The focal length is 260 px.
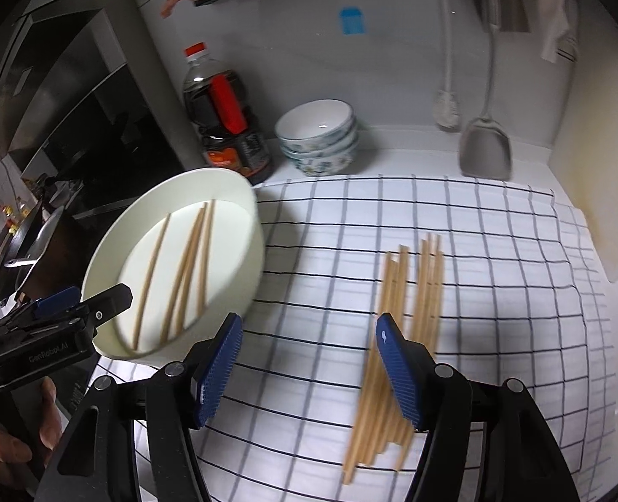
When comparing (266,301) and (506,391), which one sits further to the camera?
(266,301)

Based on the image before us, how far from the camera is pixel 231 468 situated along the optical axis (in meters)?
0.178

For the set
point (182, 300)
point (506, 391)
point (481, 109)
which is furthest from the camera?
point (481, 109)

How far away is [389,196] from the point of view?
13.13 inches

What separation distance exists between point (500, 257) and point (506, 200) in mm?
97

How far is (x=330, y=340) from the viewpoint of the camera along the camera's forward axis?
0.819 ft

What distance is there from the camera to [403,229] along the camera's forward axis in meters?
0.312

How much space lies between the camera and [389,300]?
0.848ft

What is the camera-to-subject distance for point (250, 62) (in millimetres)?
339

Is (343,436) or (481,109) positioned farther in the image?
(481,109)

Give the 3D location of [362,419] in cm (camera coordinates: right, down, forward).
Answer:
(4.8, 15.0, 19.4)

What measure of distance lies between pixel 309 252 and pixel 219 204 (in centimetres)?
16.6

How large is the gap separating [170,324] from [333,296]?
195 mm

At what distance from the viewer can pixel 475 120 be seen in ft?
0.960

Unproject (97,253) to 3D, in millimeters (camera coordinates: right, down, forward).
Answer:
(-332, 1, 308)

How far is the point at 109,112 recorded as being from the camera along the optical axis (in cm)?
33.1

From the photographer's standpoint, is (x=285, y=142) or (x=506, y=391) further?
(x=285, y=142)

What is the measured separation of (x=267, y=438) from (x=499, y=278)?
304mm

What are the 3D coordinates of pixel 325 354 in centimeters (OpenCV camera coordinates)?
(1.6, 10.2, 24.2)

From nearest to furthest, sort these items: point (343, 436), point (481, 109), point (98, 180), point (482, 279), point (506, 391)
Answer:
point (506, 391), point (343, 436), point (482, 279), point (481, 109), point (98, 180)

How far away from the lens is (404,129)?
0.393 meters

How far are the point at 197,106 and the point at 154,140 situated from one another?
0.463 ft

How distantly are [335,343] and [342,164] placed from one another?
249 mm
